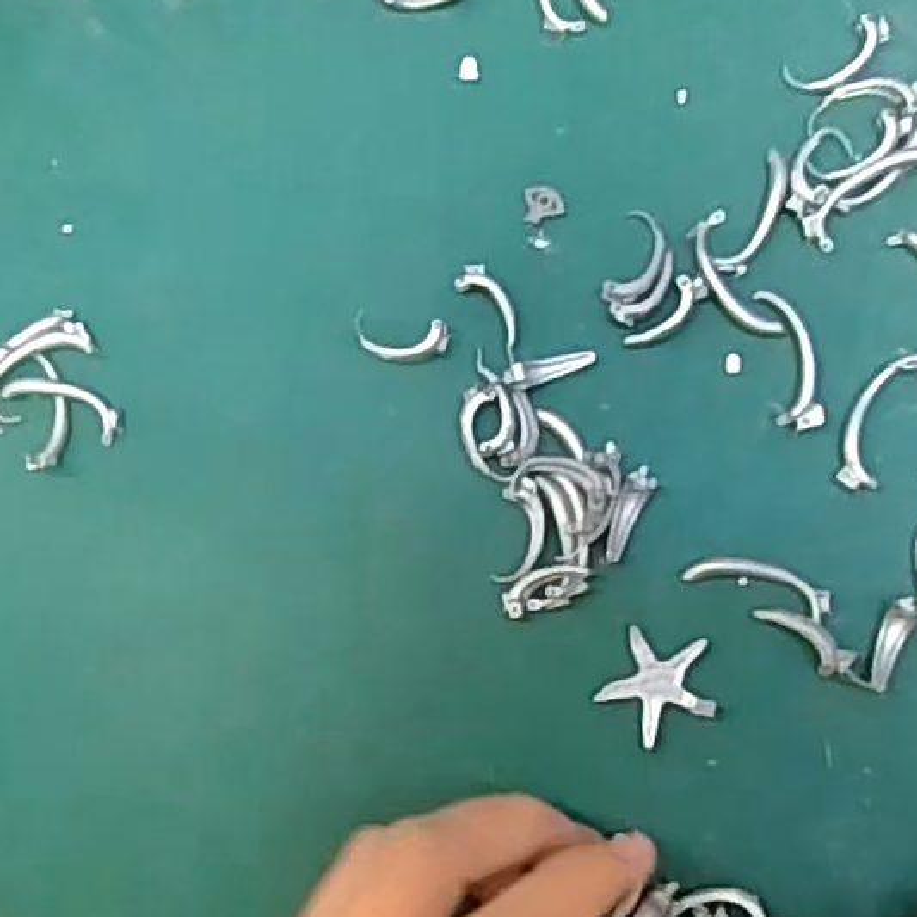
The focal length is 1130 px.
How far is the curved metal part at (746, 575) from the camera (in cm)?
24.1
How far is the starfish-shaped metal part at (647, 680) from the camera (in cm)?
24.1
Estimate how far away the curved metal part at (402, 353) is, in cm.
25.6
